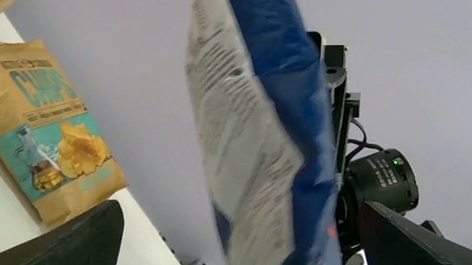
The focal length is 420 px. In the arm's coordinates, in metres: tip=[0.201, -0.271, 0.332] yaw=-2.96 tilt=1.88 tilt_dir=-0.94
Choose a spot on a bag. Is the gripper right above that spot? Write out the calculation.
Bag: at (254, 65)
Going straight down, the gripper lands: below the image
Error right in the image ≈ -0.040 m
Error up in the image ≈ -0.001 m
Image right, in the arm's axes = (cos(yaw), sin(yaw)) = (cos(-2.96), sin(-2.96)) = (-0.984, -0.181)
Image up, in the arm's axes = (-sin(yaw), cos(yaw)) = (0.181, -0.984)
Move = error right × image right + error up × image up = -0.040 × (-0.984, -0.181) + (-0.001) × (0.181, -0.984) = (0.039, 0.008) m
Target = tip + move = (0.201, -0.271) + (0.039, 0.008) = (0.240, -0.263) m
Distance to move = √(0.039² + 0.008²) = 0.040 m
Lined up (within 0.02 m)? 0.040 ≥ 0.02, so no
